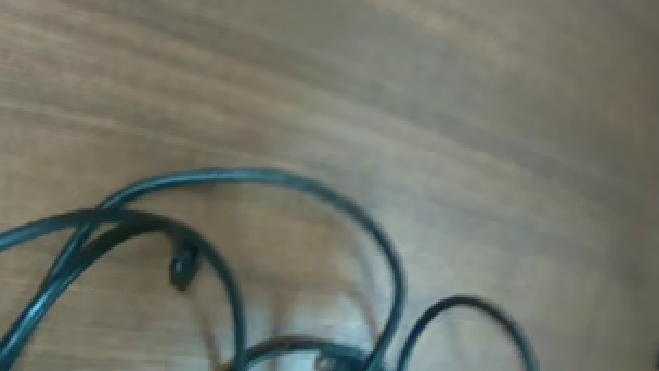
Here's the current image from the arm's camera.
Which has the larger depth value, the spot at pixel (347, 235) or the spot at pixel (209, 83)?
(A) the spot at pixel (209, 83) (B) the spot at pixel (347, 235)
(B)
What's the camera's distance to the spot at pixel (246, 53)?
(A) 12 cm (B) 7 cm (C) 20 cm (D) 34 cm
(D)
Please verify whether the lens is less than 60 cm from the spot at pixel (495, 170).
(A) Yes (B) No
(A)
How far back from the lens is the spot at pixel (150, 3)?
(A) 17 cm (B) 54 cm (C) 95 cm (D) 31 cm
(D)
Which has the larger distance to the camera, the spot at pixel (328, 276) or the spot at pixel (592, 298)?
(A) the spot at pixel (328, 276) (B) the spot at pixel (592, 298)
(B)
